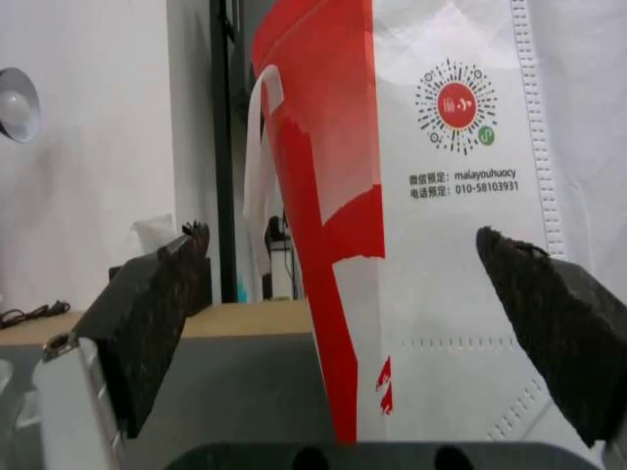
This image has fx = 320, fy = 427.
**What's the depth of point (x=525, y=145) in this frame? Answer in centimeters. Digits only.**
17.9

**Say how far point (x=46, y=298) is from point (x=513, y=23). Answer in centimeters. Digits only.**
115.5

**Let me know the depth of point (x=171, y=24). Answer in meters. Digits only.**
0.875

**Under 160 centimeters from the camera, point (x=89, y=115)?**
yes

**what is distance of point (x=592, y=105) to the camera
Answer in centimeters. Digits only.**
17.7

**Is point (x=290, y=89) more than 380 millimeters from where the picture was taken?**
no

